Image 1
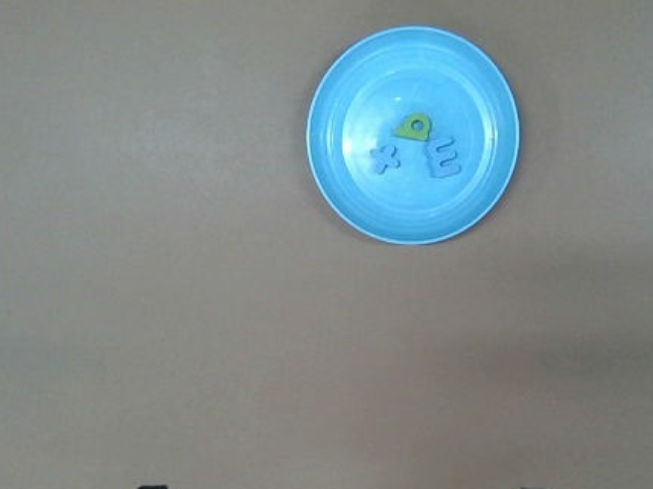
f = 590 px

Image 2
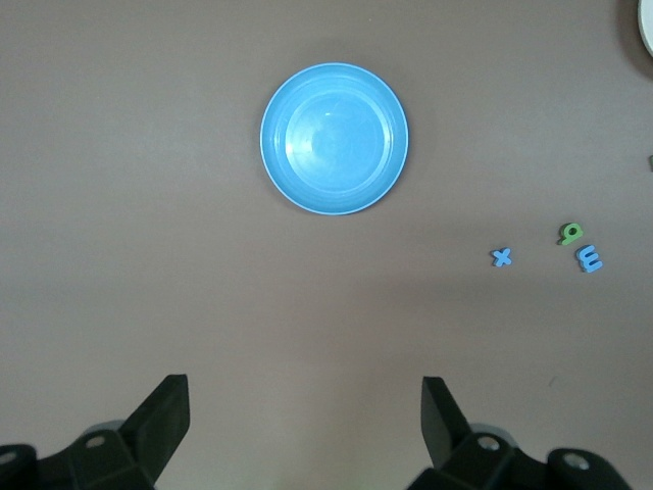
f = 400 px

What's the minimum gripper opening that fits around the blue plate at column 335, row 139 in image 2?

It's about 19.9 centimetres across.

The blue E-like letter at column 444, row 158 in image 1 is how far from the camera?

Its depth is about 56.7 centimetres.

